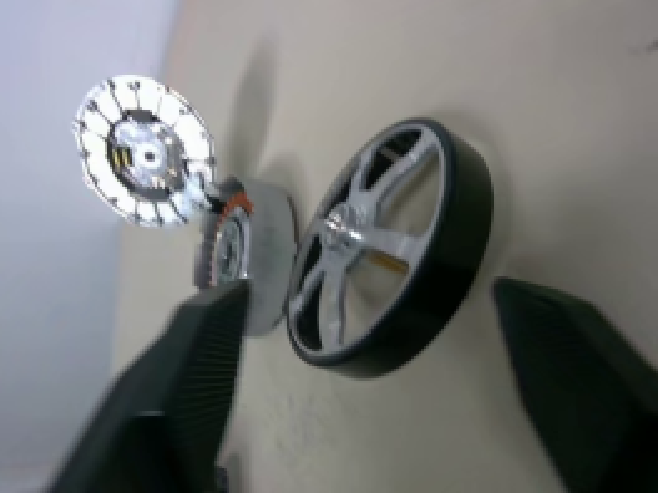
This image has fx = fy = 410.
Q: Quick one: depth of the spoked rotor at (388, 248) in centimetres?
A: 11.0cm.
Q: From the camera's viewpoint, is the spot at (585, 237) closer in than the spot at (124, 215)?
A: Yes.
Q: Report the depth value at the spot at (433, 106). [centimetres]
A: 13.8cm.
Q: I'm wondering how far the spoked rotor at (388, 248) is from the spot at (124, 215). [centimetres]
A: 19.0cm.
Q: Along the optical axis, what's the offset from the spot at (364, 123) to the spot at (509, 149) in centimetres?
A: -5.9cm.
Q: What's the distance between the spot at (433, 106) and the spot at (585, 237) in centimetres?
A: 6.8cm.
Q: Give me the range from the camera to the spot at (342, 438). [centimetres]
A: 15.7cm.
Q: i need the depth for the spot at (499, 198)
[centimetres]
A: 11.2cm.
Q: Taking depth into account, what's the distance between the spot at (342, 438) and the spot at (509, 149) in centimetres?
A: 12.0cm.
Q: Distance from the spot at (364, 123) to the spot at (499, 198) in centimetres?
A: 7.6cm.
